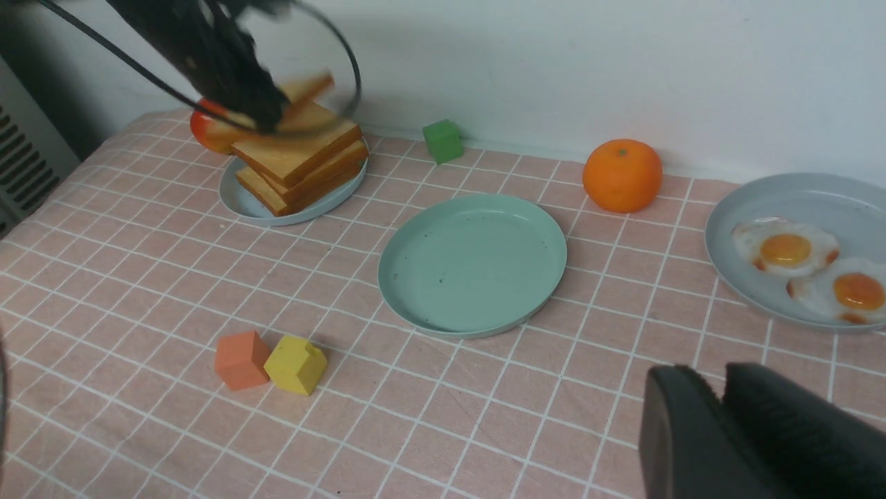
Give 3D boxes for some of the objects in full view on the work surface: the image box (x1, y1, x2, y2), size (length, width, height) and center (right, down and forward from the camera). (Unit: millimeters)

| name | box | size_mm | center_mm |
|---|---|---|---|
| yellow block | [264, 336, 327, 396] | [38, 37, 36] | [-127, 105, 557] |
| orange block | [215, 331, 271, 391] | [40, 37, 37] | [-178, 103, 573] |

